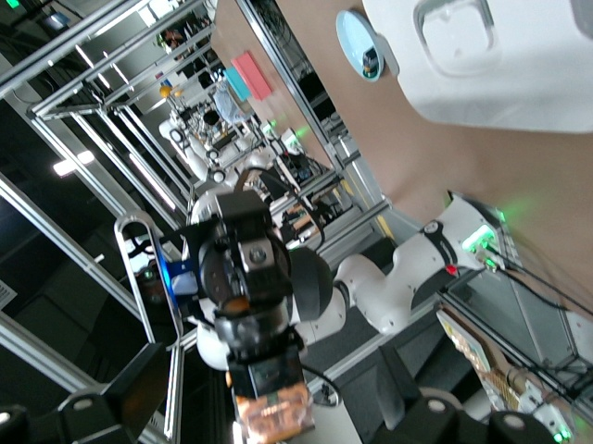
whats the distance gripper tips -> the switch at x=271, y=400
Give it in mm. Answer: Something like 21 mm.
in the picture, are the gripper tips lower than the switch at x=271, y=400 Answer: No.
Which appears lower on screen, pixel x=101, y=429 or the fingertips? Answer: Pixel x=101, y=429 is lower in the picture.
